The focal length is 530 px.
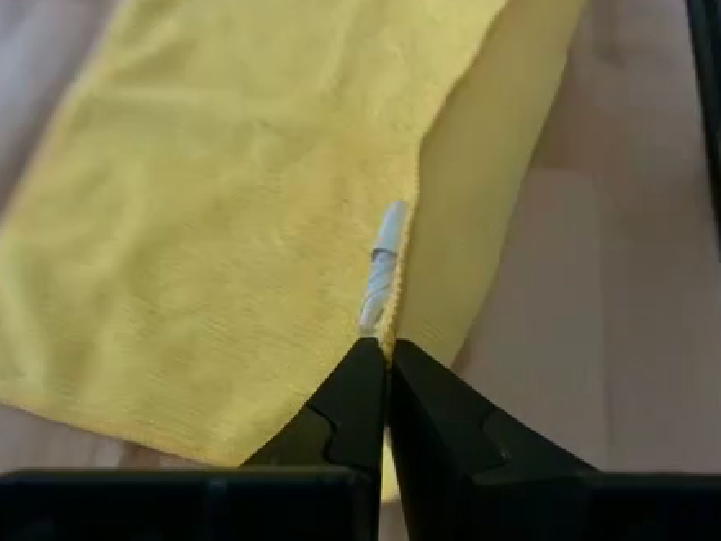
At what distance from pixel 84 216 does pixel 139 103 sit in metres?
0.065

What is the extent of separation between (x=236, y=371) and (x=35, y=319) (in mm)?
88

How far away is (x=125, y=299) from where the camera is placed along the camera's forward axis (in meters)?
0.216

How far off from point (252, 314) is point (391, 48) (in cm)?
14.7

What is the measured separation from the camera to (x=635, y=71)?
0.891ft

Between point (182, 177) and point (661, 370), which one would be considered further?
point (182, 177)

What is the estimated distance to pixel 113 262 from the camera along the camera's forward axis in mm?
223

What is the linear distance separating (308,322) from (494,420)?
144 mm

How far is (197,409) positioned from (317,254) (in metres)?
0.077

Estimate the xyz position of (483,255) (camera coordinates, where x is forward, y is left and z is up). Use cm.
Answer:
(22.7, -5.2, 0.6)

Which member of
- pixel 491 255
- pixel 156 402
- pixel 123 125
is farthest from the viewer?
pixel 123 125

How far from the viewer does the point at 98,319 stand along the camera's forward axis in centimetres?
21.3

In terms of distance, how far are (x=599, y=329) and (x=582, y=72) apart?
0.137m

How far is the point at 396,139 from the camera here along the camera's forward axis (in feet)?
0.779

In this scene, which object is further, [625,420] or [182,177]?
[182,177]

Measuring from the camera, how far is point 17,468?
189mm

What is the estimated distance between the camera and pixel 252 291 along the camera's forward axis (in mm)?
216

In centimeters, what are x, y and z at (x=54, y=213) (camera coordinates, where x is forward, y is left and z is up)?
(23.3, 13.7, 2.6)

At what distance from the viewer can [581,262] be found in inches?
8.93

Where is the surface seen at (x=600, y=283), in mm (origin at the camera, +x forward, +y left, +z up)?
(223, -100, -5)

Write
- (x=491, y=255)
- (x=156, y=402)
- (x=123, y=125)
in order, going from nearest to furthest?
1. (x=156, y=402)
2. (x=491, y=255)
3. (x=123, y=125)

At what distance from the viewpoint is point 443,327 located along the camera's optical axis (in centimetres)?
21.1

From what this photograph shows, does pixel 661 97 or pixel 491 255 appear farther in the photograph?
pixel 661 97
